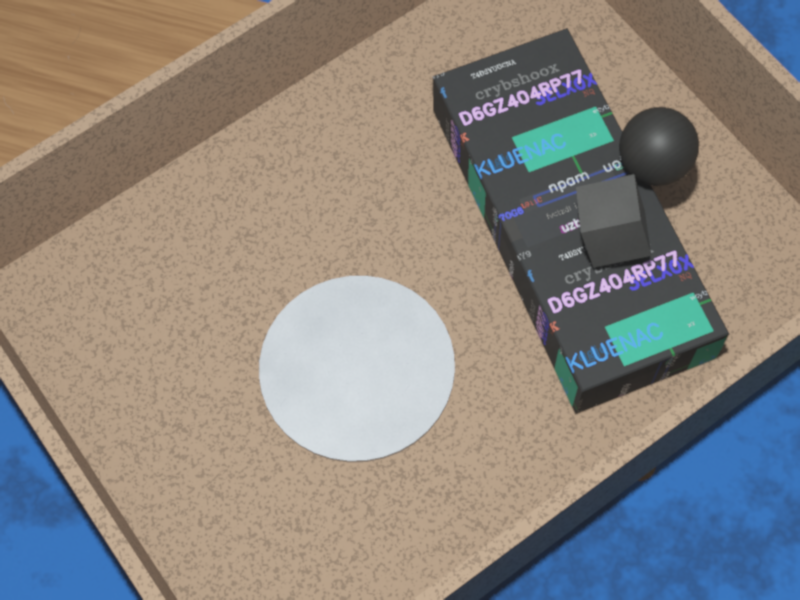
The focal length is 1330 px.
Query: How far is the point at 238,136 from where the picture was taken? Use inches.
Result: 29.4 inches
Query: Checking: how far is the box near 528,206 from my camera right now? Use inches.
Result: 26.8 inches
Query: what's the real distance the point at 83,102 to the point at 501,92
Use inches.
Result: 9.5 inches
Query: How far does the camera sit from the block near 613,221? Use inches.
Result: 25.0 inches
Query: What distance is there between the box near 528,206 and the point at 402,272? Use inches.
Result: 3.1 inches
Query: Estimate the distance between the camera and the point at 639,446. Use inches.
Result: 23.5 inches
